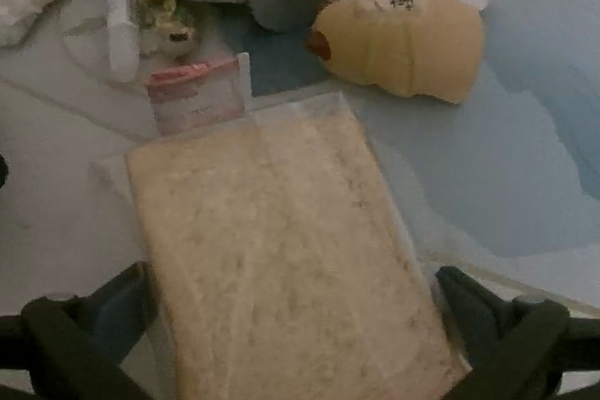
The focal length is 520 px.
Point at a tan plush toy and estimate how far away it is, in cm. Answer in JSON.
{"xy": [408, 43], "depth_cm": 20.5}
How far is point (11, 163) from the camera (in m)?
0.231
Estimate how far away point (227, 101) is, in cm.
22.3
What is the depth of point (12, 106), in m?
0.255
